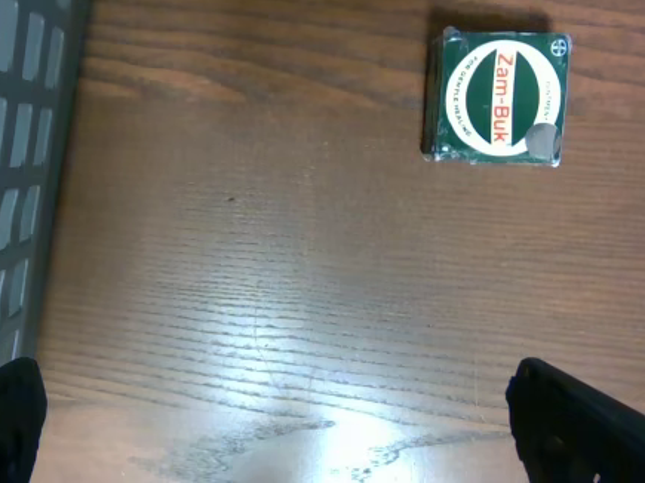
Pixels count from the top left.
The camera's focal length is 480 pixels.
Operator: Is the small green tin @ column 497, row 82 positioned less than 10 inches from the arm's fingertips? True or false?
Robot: true
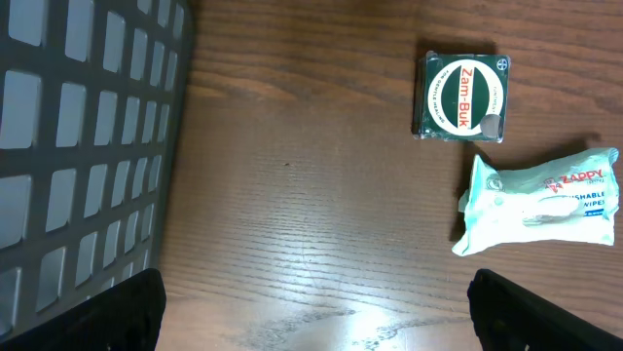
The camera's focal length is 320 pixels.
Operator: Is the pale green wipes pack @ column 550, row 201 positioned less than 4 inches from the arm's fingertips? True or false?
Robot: false
